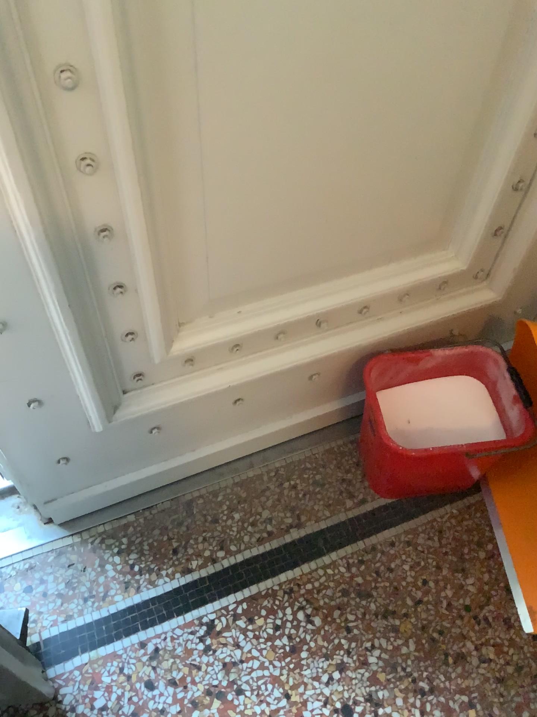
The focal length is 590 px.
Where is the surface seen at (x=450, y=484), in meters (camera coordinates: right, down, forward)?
(0.39, 0.28, 1.26)

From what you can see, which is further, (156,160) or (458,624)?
(458,624)

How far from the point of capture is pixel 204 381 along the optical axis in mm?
1084

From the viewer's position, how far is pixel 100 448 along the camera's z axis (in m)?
1.14

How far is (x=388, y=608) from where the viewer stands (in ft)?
3.84

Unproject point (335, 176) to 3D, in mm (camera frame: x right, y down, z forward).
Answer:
(100, -256, 872)

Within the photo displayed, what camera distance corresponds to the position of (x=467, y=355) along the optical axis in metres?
1.27

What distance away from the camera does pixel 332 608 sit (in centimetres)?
117

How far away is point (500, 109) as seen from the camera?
0.90m

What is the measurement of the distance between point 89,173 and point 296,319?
481mm

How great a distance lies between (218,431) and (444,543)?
53 cm

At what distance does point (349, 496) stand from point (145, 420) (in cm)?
49

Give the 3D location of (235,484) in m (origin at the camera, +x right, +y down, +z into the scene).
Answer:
(-0.07, 0.30, 1.33)

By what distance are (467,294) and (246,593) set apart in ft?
2.48

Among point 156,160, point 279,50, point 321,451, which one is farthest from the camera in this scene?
point 321,451

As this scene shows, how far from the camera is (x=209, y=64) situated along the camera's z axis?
67 centimetres

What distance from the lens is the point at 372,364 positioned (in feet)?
4.06

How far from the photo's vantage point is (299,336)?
114 cm

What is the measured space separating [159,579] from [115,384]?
0.45 m

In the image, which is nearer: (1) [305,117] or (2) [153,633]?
(1) [305,117]

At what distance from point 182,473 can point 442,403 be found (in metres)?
0.59

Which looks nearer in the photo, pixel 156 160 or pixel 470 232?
pixel 156 160

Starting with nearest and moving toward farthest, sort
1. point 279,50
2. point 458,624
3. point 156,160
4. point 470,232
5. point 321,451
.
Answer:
point 279,50 < point 156,160 < point 470,232 < point 458,624 < point 321,451
